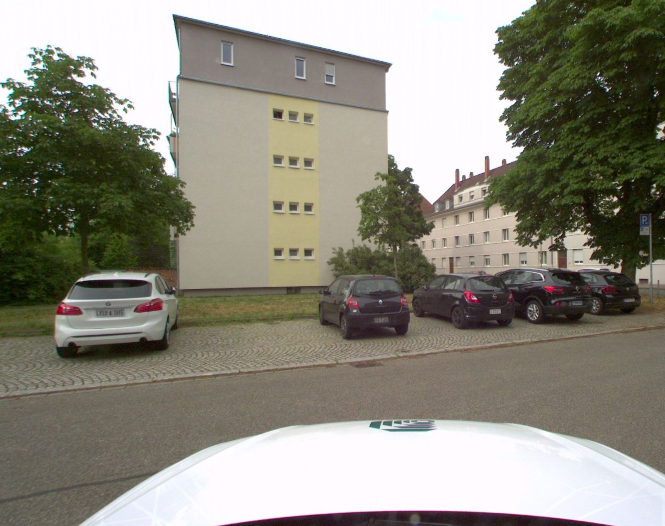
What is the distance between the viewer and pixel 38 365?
7919 mm

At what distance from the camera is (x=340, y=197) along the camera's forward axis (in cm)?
2576

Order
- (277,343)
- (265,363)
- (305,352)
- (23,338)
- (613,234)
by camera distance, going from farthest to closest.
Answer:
(613,234) → (23,338) → (277,343) → (305,352) → (265,363)

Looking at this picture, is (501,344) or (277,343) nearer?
(501,344)

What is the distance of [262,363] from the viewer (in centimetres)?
755

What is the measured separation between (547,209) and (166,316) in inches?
596

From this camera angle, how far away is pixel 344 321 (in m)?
9.40

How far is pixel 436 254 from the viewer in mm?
61828

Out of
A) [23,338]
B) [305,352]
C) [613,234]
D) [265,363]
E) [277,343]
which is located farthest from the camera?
[613,234]

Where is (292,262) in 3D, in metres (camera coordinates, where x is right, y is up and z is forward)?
(-2.22, 0.01, 24.91)

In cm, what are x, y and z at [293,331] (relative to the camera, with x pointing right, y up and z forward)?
(-94, -178, 1070)

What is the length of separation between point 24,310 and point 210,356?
12.6 meters

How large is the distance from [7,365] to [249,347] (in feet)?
13.0

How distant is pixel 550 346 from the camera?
308 inches

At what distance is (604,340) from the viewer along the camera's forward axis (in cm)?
822

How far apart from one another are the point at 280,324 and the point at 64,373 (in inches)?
214

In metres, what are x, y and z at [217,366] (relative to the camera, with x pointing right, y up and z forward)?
(-1.95, -1.79, 7.39)

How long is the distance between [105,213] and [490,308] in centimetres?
1042

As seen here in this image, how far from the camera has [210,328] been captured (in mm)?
11450

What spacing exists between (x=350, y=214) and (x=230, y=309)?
495 inches

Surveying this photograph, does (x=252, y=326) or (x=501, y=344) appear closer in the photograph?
(x=501, y=344)

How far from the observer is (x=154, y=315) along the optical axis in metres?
8.32

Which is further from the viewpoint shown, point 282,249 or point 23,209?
point 282,249
